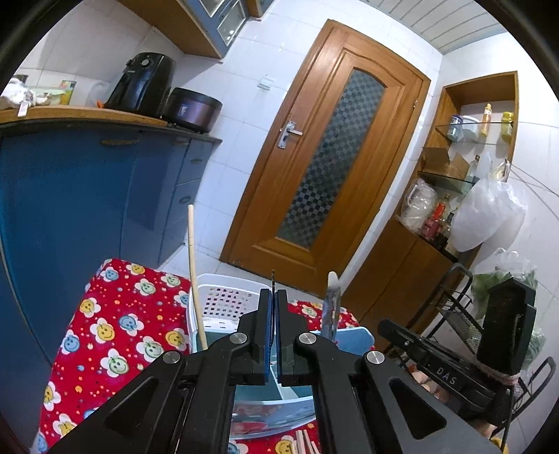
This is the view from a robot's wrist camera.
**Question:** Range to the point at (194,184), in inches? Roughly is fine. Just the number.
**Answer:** 48

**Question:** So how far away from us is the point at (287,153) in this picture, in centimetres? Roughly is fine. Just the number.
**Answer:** 124

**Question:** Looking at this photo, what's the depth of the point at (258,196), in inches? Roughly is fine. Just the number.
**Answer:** 53

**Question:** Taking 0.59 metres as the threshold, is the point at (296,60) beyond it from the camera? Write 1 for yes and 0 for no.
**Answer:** 1

